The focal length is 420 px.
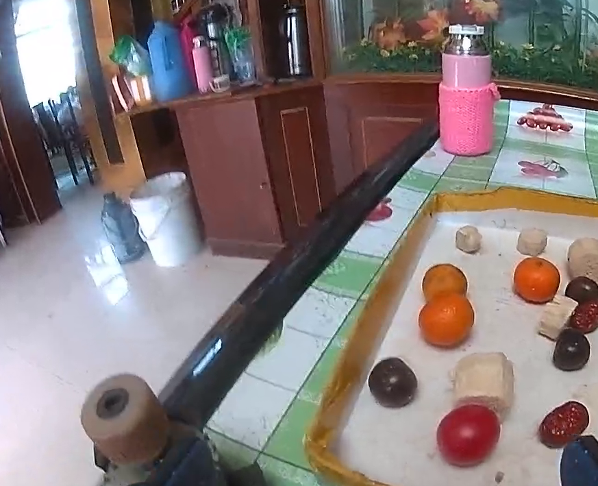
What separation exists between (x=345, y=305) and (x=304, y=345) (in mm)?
49

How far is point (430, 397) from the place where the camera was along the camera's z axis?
8.64 inches

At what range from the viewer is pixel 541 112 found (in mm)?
613

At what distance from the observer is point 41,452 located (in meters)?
1.135

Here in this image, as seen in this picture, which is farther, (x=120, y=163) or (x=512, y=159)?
(x=120, y=163)

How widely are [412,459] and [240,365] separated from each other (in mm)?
128

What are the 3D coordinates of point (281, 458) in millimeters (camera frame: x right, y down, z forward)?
(-13, 114, 205)

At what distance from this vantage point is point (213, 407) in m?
0.243

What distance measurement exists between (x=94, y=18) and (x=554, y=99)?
6.644ft

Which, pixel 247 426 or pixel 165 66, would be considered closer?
pixel 247 426

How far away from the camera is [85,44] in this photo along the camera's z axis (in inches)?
71.41

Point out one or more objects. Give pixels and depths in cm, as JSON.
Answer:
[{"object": "pink-sleeved bottle", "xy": [465, 91], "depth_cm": 50.5}, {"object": "red tomato", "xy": [466, 434], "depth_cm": 16.8}]

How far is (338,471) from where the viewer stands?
0.156m

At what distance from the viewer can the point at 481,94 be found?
19.72 inches

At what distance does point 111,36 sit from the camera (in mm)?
1700

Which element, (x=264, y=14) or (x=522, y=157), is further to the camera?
(x=264, y=14)

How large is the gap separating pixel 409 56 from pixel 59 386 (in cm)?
177.1

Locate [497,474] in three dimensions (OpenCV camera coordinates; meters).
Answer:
(0.095, 0.112, 0.166)
